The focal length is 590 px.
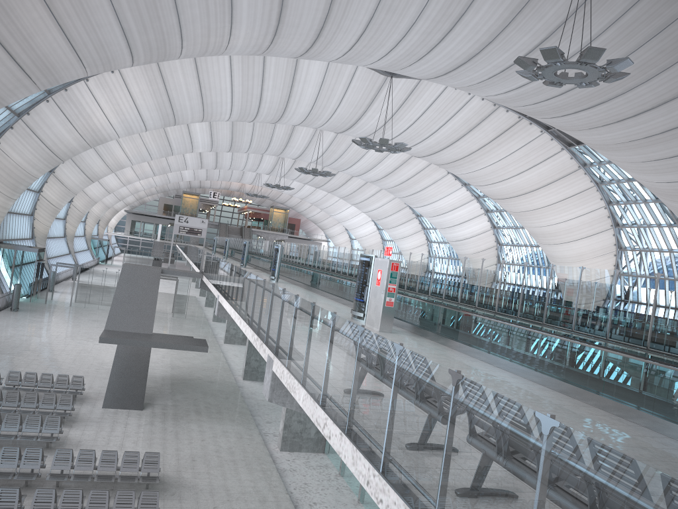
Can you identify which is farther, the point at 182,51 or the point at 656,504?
the point at 182,51

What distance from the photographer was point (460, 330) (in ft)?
43.6

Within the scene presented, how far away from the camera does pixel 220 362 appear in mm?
32220

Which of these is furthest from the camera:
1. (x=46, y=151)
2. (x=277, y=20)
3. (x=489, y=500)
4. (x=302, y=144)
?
(x=302, y=144)

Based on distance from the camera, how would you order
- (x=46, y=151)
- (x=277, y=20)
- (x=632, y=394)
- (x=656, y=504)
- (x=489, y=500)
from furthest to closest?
(x=46, y=151), (x=277, y=20), (x=632, y=394), (x=489, y=500), (x=656, y=504)

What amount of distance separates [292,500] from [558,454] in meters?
14.7

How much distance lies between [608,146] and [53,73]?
29756 millimetres

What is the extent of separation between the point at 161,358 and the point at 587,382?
84.7 feet

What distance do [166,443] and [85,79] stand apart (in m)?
25.6

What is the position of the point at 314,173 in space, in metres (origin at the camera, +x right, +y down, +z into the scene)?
(-2.40, -7.77, 56.70)

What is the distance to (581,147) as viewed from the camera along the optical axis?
1693 inches

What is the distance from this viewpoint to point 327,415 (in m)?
6.28

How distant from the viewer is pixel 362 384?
5.42m

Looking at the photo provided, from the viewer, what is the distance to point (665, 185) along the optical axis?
1399 inches

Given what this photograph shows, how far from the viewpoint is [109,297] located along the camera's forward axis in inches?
1801

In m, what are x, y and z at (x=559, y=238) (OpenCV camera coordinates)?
(19.38, -1.43, 51.69)

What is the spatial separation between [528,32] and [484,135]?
18967 millimetres

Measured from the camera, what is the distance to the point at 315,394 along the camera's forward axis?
685 cm

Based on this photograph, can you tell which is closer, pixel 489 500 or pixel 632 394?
pixel 489 500

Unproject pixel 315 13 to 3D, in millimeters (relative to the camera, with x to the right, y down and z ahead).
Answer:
(-980, -10038, 24488)

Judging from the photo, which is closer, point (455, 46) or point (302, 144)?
point (455, 46)

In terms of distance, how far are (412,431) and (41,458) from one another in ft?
44.4

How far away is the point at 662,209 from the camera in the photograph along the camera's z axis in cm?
4296
